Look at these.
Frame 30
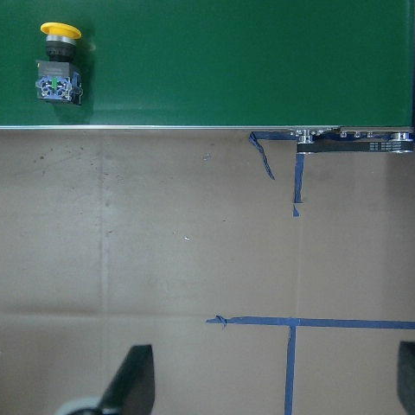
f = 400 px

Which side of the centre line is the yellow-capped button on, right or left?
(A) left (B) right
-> (A)
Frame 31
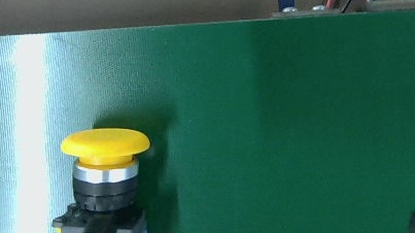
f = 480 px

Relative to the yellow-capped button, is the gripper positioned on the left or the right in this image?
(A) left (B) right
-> (B)
